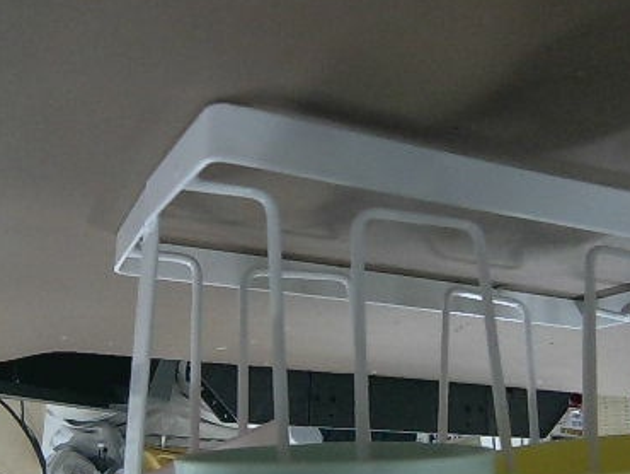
Would you say the surface at (84, 382) or the surface at (486, 171) is farther from the camera?
Answer:
The surface at (84, 382).
distance the surface at (211, 266) and the surface at (84, 382)
Answer:
37.2 centimeters.
How much greater is the camera distance to the surface at (72, 287) than to the surface at (334, 242)?
Answer:
9.1 centimeters.
